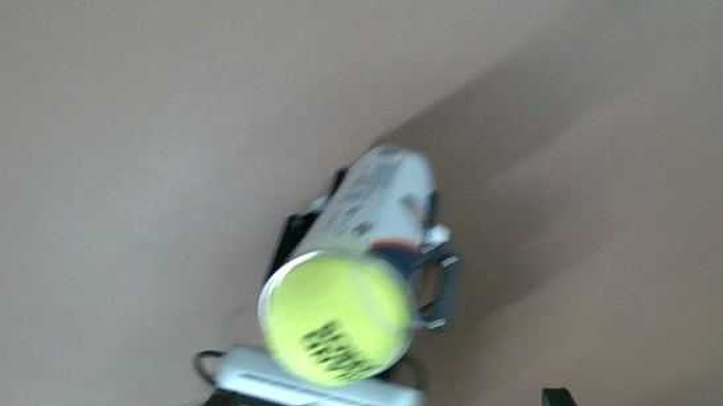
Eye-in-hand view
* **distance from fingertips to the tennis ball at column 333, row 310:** 9cm
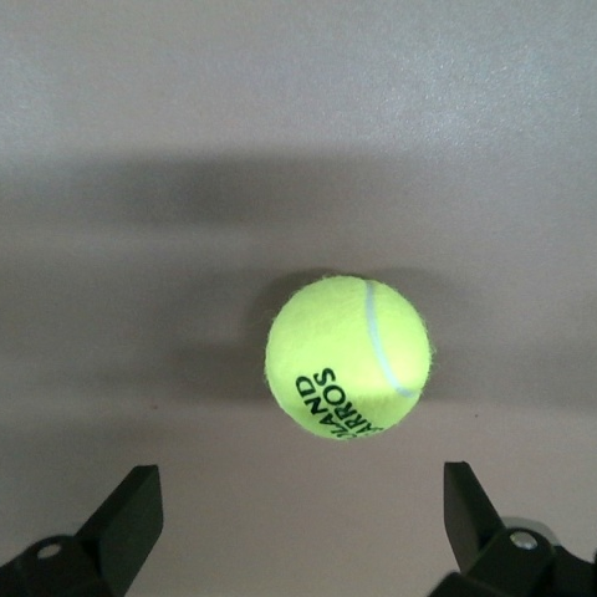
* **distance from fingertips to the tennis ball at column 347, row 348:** 5cm
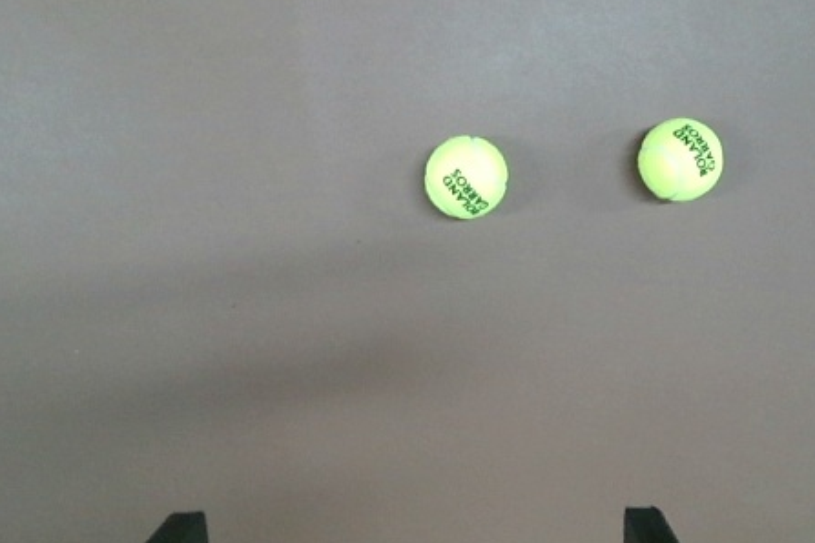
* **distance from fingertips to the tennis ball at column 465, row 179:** 42cm
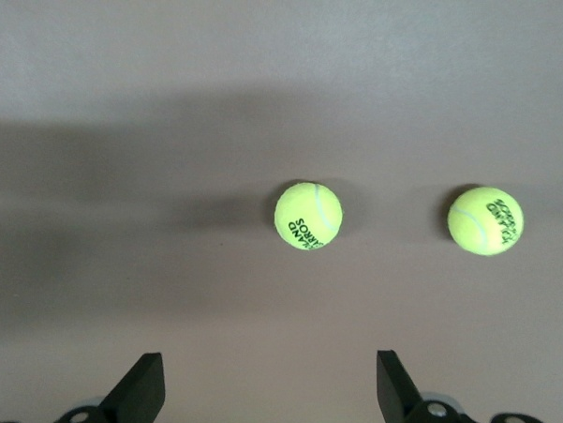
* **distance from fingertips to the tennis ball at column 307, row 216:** 19cm
